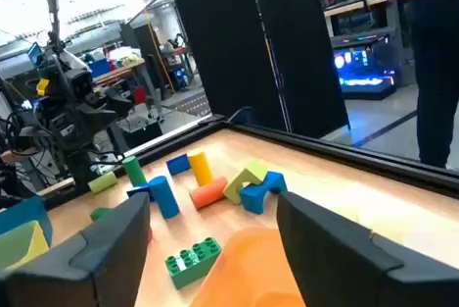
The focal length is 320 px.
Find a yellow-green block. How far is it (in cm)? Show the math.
Location: (253, 174)
Opposite edges: (228, 198), (262, 164)
Apparent span = √((262 − 228)² + (198 − 164)²) = 48 px
Actual span ≈ 7.2 cm
Distance = focal length × actual span / apparent span = 320 × 7.2 / 48 = 48.0 cm
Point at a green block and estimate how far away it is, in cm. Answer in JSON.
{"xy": [190, 265], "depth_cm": 35.9}
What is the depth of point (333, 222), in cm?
7.9
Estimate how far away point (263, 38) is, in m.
1.42
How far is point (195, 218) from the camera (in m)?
0.49
